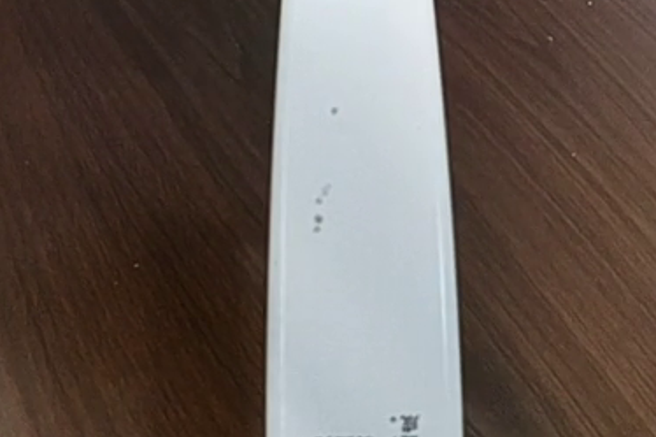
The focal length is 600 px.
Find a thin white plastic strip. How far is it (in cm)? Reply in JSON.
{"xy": [365, 422], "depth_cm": 7.8}
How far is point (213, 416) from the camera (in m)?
0.197
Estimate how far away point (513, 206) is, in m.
0.292
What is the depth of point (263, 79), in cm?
30.4
